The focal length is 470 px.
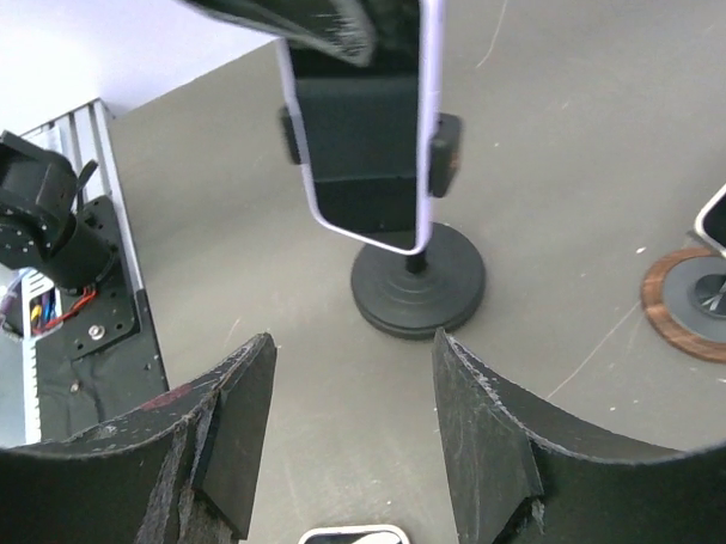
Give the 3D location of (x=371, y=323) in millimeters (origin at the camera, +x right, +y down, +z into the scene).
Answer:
(7, 42, 387)

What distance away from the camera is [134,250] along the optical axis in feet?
1.63

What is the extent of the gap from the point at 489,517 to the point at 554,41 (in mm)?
571

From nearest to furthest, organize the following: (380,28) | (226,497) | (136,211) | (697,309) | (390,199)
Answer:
1. (226,497)
2. (380,28)
3. (390,199)
4. (697,309)
5. (136,211)

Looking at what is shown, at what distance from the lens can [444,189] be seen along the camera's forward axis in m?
0.23

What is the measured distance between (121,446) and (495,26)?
0.62m

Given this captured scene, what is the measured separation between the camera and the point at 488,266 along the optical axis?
39.9 cm

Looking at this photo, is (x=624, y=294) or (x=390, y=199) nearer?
(x=390, y=199)

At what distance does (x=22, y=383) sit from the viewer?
43.4 cm

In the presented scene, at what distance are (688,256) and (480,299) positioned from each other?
16.2 centimetres

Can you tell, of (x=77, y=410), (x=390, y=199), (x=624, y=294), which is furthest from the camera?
(x=77, y=410)

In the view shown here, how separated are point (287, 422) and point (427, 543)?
0.13m

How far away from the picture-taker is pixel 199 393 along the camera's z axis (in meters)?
0.09

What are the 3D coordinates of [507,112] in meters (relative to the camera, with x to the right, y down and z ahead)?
(0.150, -0.165, 0.485)

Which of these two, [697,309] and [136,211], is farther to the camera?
[136,211]

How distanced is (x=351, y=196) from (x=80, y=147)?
519 millimetres

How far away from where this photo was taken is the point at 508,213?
1.383 ft

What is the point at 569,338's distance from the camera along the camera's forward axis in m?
0.35

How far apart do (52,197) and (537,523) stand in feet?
1.45

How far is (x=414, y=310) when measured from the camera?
0.37 meters

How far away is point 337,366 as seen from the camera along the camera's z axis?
1.247 ft

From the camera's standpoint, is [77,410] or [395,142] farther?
[77,410]

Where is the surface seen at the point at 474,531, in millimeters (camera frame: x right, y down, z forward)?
(23, 54, 95)
